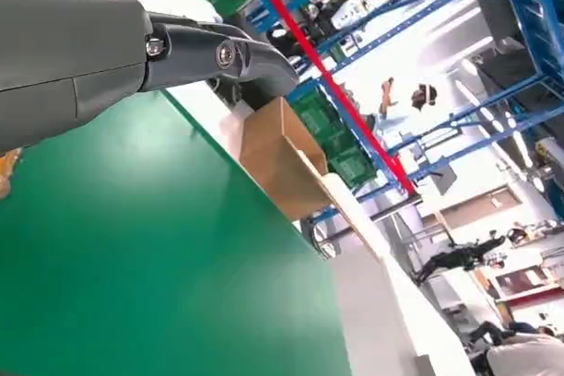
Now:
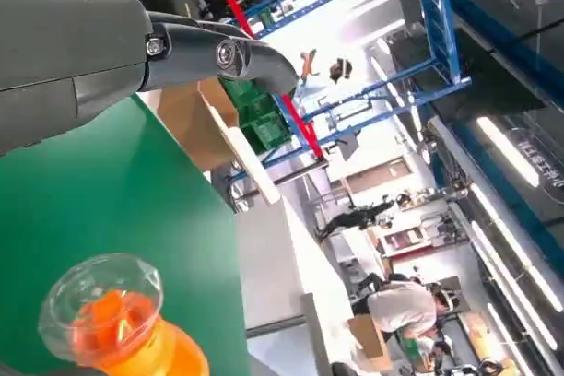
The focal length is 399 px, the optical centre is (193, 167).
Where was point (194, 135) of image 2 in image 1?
[280, 181]
